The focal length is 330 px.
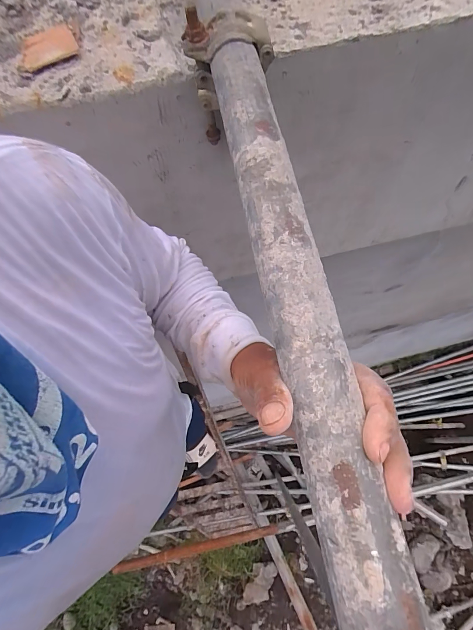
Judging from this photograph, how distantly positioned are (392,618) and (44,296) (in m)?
0.255

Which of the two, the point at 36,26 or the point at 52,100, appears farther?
the point at 36,26

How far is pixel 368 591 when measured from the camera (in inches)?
6.49

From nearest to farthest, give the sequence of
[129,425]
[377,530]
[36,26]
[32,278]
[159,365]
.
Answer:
[377,530] → [32,278] → [129,425] → [159,365] → [36,26]

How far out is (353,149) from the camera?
525 mm

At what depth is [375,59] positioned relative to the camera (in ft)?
1.312

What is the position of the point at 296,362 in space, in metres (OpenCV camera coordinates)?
(0.038, 0.030, 0.209)

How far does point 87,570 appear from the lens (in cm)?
27.0

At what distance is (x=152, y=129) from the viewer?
414mm

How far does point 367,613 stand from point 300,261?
0.644 ft

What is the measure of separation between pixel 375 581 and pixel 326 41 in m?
0.505

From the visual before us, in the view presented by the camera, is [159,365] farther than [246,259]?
No

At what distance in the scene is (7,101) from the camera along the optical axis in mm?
363

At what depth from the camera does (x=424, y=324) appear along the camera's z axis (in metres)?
2.447

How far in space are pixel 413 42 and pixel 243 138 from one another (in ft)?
1.006

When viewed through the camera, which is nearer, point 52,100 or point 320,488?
point 320,488

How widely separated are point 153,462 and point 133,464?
0.126 feet

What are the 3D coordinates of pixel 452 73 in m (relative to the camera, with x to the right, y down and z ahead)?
(0.313, -0.351, 0.480)

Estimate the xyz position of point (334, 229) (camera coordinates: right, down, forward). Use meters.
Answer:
(0.217, -0.190, 0.737)

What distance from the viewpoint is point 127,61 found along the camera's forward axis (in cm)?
37.7

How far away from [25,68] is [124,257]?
0.980 feet

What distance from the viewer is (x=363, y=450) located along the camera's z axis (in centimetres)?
18.7

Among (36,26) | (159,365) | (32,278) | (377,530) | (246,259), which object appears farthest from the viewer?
(246,259)
